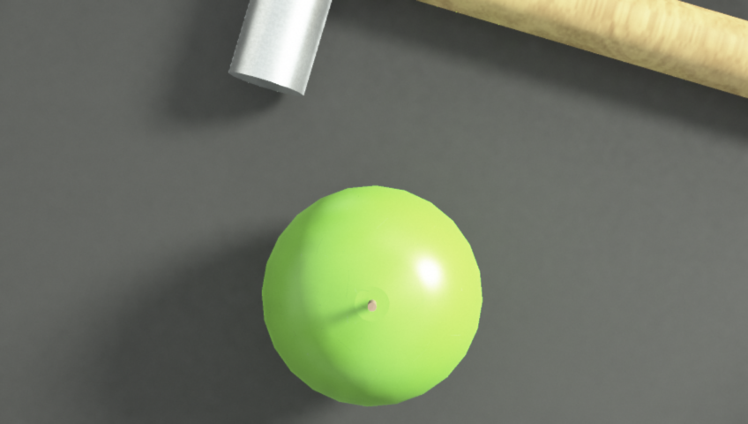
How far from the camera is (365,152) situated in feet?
1.13

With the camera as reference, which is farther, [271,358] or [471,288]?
[271,358]

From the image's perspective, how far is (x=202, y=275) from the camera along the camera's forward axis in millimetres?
344

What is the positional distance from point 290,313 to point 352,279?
2.3cm

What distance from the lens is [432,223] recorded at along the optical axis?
0.29 m

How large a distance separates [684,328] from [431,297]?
4.47 inches

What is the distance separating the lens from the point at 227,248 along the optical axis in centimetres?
34.4

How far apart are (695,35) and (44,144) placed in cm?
22.9

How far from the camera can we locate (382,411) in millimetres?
344

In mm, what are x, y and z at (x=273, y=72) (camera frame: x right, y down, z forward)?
(-33, -46, 318)

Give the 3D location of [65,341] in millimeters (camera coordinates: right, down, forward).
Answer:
(-110, 46, 344)

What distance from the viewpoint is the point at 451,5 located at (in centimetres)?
32.8

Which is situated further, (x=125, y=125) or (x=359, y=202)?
(x=125, y=125)

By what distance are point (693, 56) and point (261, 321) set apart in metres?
0.17

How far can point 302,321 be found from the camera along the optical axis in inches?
11.20

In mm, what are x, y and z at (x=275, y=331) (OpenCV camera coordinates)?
(-30, 37, 296)

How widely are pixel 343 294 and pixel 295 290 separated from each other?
1.5 cm

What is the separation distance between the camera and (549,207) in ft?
1.13

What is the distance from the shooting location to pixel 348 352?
282 mm

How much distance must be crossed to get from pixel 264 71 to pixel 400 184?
0.06m
